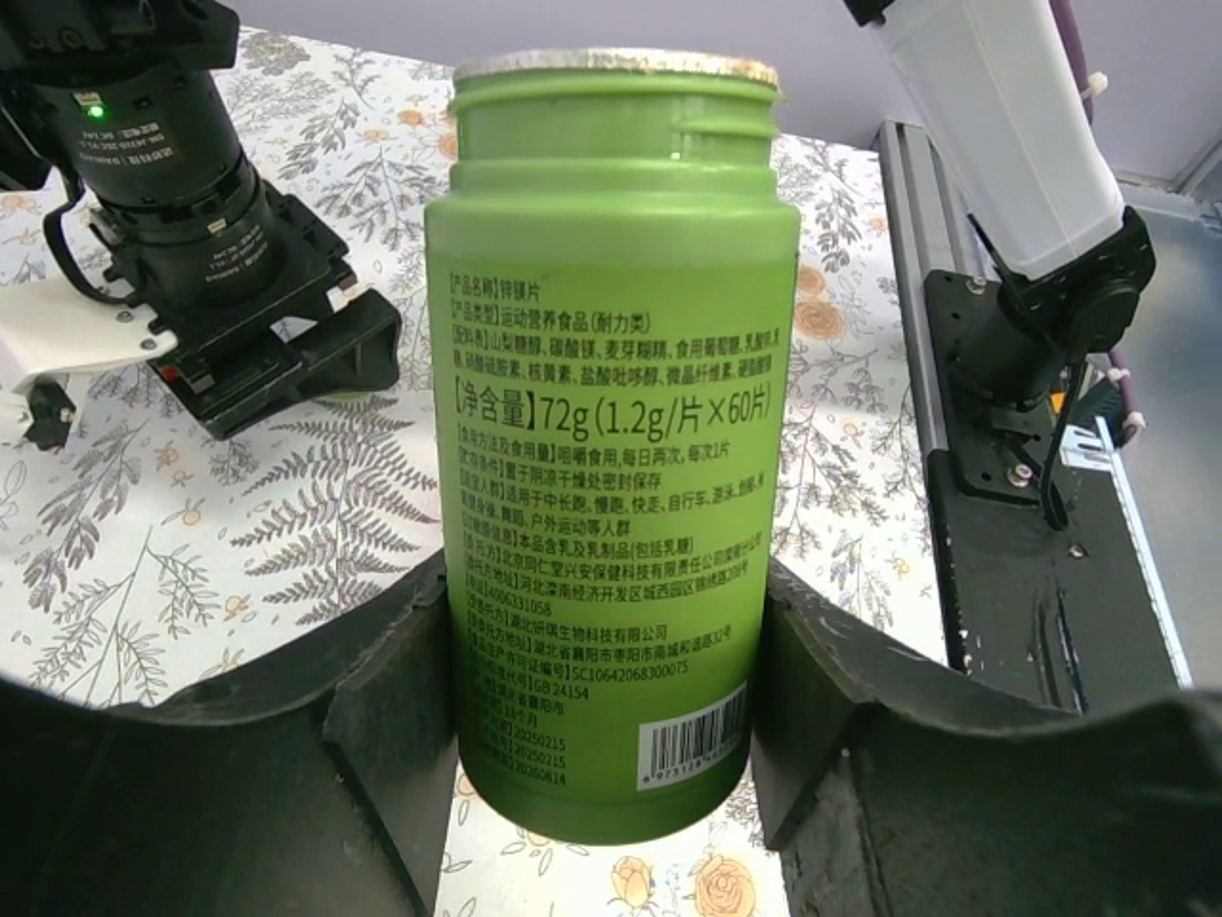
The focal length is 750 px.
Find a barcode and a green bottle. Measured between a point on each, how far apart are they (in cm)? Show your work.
Barcode: pixel (680, 746), depth ~ 10.3 cm
Green bottle: pixel (613, 237), depth ~ 7.8 cm
Difference across the image ~ 6.3 cm
Depth difference = 10.3 - 7.8 = 2.5 cm
Straight-line distance = sqrt(difference across the image**2 + depth difference**2) = sqrt(6.3**2 + 2.5**2) = 6.8 cm
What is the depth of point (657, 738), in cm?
10.1
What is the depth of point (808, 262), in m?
0.559
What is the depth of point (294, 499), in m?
0.391
